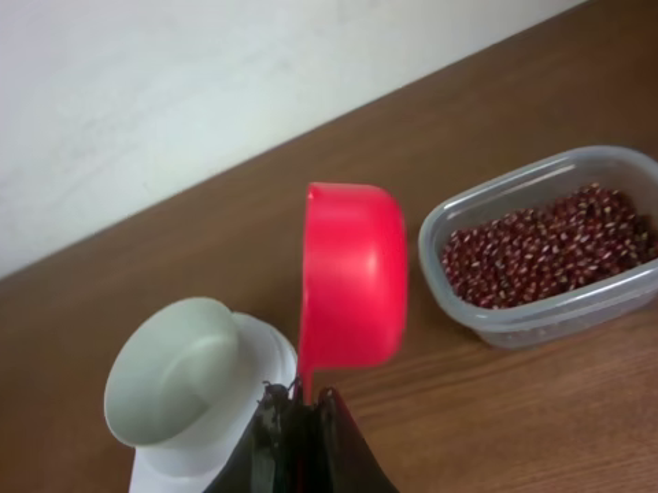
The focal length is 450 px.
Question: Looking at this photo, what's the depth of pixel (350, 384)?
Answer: Approximately 36 centimetres.

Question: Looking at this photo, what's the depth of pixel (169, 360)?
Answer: Approximately 38 centimetres.

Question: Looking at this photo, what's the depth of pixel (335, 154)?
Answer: Approximately 58 centimetres.

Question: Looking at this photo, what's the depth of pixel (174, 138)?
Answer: Approximately 61 centimetres.

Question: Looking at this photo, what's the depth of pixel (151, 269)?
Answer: Approximately 57 centimetres.

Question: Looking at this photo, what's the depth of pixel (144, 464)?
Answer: Approximately 36 centimetres.

